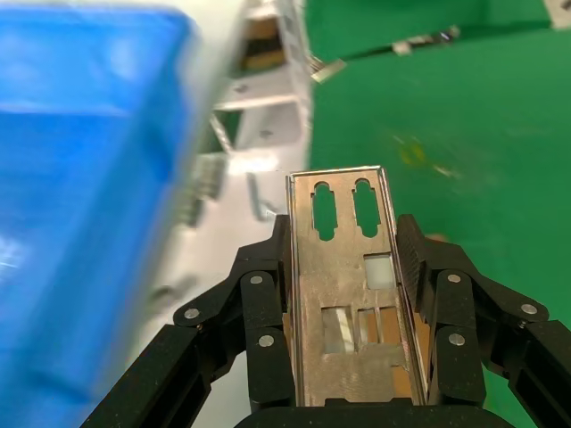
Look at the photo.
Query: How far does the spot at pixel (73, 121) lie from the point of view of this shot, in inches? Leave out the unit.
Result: 10.9
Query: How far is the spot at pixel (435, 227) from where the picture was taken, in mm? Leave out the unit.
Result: 472
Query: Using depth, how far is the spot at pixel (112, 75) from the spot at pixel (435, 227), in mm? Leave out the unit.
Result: 382
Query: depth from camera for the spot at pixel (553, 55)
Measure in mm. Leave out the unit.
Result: 604
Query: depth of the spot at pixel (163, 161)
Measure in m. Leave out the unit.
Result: 0.206
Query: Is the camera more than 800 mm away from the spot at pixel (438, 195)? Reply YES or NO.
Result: NO
